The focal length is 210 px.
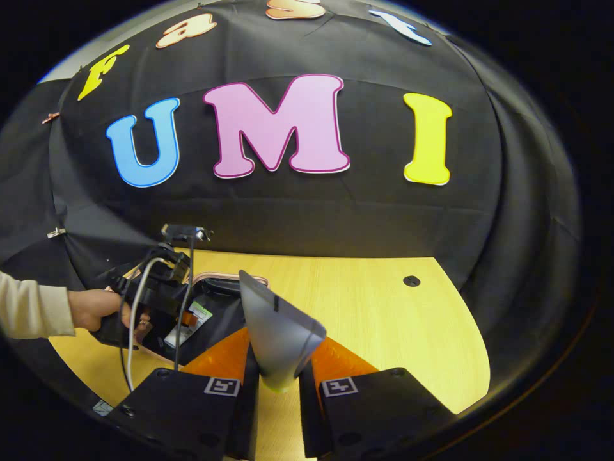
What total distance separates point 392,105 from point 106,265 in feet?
4.108

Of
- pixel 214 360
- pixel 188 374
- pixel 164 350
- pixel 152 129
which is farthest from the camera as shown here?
pixel 152 129

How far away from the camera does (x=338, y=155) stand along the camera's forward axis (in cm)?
48.9

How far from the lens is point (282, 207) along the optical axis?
1.895 feet

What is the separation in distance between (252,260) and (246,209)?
21.5 centimetres

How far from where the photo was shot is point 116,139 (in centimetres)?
40.6

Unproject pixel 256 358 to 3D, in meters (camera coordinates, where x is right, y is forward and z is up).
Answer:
(-0.023, 0.084, -0.074)

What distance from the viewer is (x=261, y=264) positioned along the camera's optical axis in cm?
66.6

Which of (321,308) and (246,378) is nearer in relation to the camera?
(246,378)

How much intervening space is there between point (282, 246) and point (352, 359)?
580 millimetres

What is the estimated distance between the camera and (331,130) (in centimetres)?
45.6

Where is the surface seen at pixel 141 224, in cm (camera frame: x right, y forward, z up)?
(-64.3, 61.3, 3.4)

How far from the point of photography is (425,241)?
2.026ft

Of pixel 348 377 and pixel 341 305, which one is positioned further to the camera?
pixel 341 305

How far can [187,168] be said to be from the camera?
506 millimetres

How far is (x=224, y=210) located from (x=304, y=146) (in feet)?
1.058

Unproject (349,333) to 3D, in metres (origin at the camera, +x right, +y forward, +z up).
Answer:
(0.101, 0.386, -0.250)

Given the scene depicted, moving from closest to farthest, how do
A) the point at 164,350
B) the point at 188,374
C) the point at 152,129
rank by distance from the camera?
the point at 188,374 < the point at 164,350 < the point at 152,129

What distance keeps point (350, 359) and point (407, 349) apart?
36.2 cm

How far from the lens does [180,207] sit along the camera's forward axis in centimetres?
57.9

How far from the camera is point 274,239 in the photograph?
64.3 centimetres

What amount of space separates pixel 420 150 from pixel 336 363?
23.26 inches
